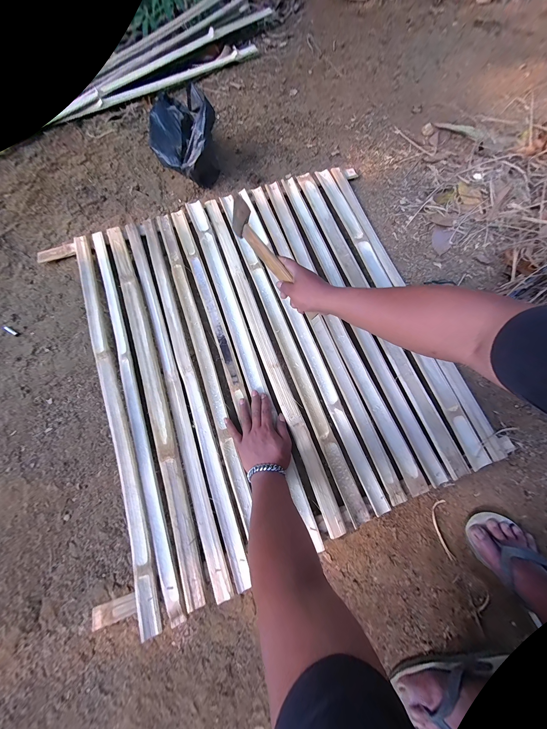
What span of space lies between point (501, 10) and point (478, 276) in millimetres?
1267

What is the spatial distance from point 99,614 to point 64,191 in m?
1.057

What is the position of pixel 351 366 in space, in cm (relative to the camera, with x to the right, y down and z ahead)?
(18.5, 0.4, 54.6)

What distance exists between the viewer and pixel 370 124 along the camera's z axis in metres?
0.793

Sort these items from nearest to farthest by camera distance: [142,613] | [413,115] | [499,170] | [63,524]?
[142,613] → [63,524] → [499,170] → [413,115]

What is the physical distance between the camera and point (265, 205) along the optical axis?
0.674 m

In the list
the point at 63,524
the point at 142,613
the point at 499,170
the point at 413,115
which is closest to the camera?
the point at 142,613

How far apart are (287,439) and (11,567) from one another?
592 millimetres

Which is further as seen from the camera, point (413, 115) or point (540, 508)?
point (413, 115)

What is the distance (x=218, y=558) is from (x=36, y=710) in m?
0.403

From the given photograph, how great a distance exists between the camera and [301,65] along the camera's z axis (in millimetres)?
859

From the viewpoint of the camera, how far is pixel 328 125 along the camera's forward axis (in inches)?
31.20

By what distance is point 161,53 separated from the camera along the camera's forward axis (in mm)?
863

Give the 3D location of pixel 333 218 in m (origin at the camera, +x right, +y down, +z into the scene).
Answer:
(0.173, -0.420, 0.662)

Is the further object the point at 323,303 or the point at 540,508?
the point at 540,508

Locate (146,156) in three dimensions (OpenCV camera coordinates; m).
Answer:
(-0.408, -0.667, 0.739)

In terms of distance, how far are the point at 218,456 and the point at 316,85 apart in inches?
50.62

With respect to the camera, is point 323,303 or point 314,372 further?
point 314,372

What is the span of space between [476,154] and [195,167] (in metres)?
0.823

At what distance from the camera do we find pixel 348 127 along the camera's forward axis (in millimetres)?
793

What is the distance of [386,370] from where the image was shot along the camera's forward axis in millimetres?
547

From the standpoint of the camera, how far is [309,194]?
68.6 centimetres

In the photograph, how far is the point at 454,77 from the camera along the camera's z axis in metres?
0.860
